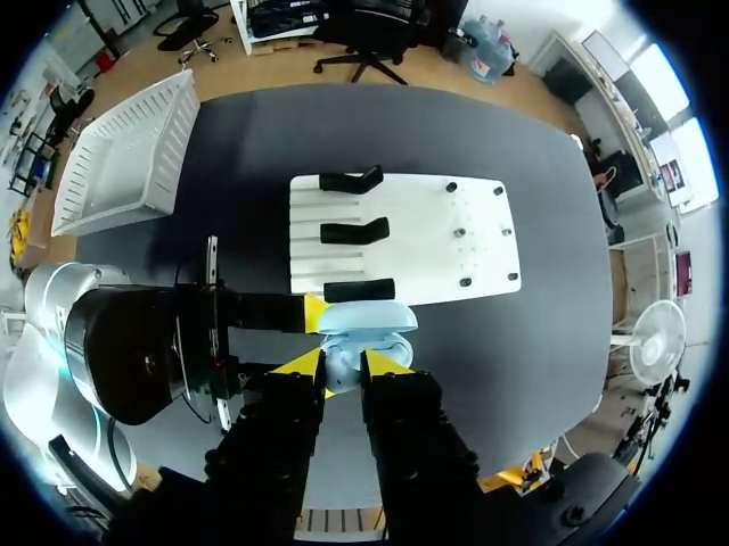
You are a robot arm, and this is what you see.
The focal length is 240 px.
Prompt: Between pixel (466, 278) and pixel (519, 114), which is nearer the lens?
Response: pixel (466, 278)

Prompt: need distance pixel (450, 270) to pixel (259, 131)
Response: 12.4 in

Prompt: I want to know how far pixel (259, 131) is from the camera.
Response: 11.2 in

